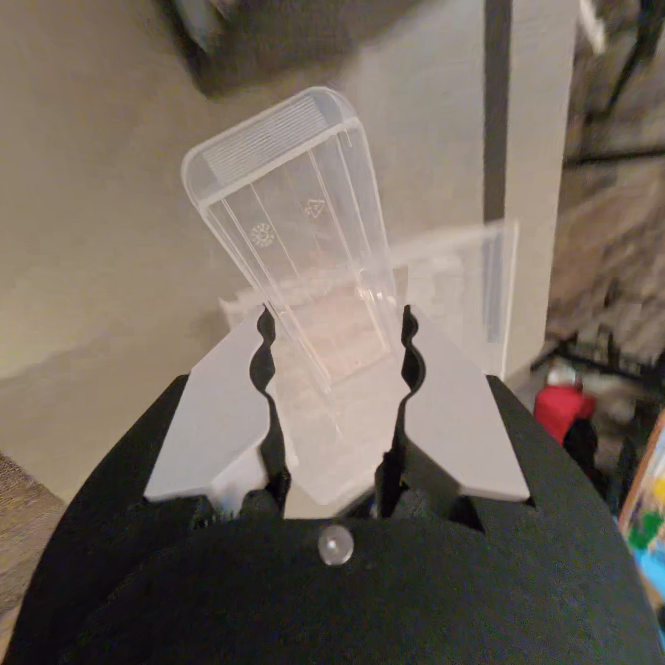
Depth-wise, of pixel (17, 87) and pixel (280, 224), the nearer is pixel (280, 224).
Compared with pixel (376, 43), pixel (488, 342) is farther from the lens by 18.2 cm.
The camera is separated from pixel (601, 513) by 5.6 cm.
Pixel (376, 43) lies at a distance from pixel (584, 288) of about 257.0 cm.
From the lens, pixel (114, 138) is about 21.8 cm away.
